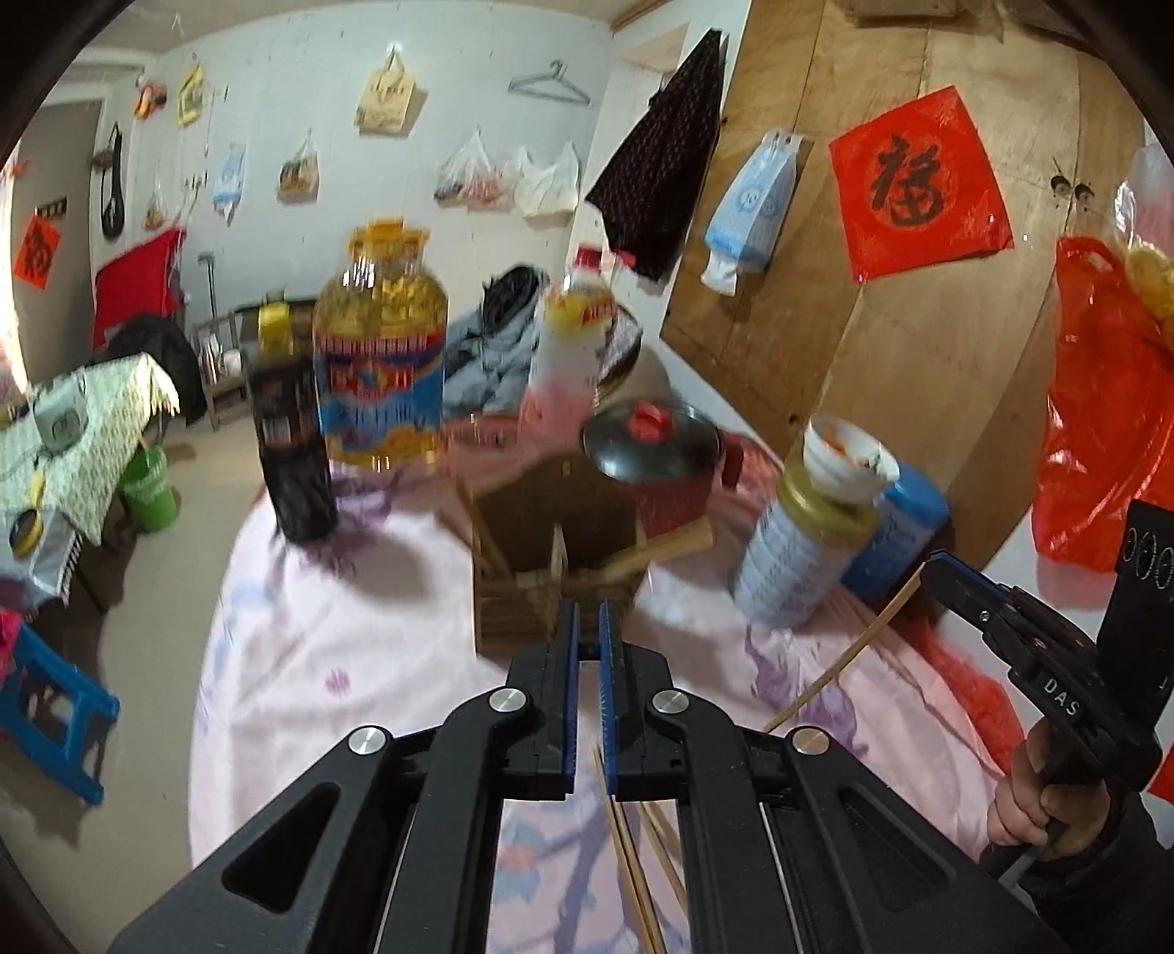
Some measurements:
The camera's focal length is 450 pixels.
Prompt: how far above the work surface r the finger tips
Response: About 281 mm

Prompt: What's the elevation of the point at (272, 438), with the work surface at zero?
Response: About 145 mm

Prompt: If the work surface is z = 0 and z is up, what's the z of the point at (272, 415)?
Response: About 171 mm

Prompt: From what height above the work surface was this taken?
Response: About 388 mm

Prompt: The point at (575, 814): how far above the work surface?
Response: About 0 mm

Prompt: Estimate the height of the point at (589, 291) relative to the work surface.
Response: About 267 mm

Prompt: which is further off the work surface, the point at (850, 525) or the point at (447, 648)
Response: The point at (850, 525)

